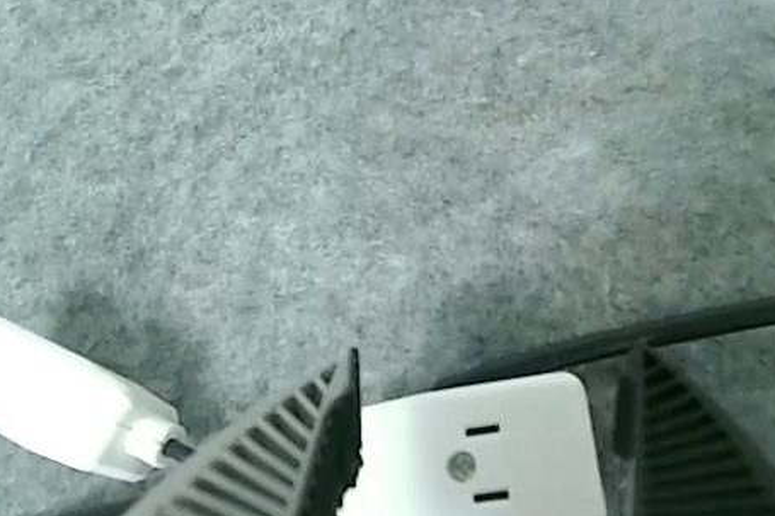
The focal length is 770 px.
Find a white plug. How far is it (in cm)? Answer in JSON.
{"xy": [17, 382], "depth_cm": 16.0}
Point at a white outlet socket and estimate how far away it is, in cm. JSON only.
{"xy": [482, 467], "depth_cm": 14.0}
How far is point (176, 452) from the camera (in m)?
0.166
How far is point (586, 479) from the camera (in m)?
0.136
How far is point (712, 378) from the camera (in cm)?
15.7
